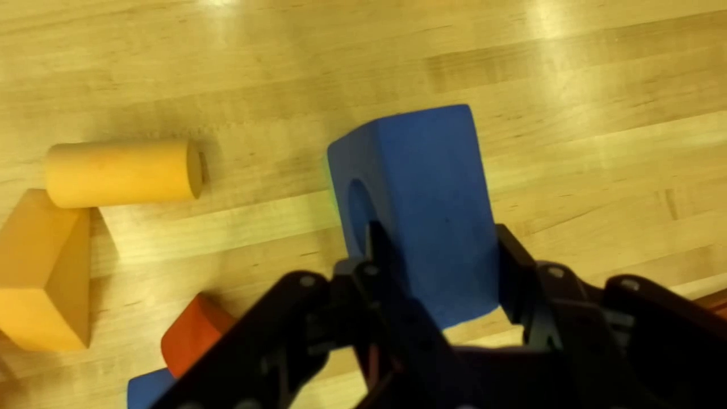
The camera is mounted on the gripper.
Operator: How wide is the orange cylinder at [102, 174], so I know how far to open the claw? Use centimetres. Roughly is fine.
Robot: That'd be about 4 centimetres.
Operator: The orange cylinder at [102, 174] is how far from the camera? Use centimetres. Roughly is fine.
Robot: Looks like 23 centimetres.
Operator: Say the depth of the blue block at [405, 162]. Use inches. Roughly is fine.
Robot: Somewhere near 6 inches.
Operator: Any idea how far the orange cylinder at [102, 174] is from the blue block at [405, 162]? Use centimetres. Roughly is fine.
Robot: 18 centimetres
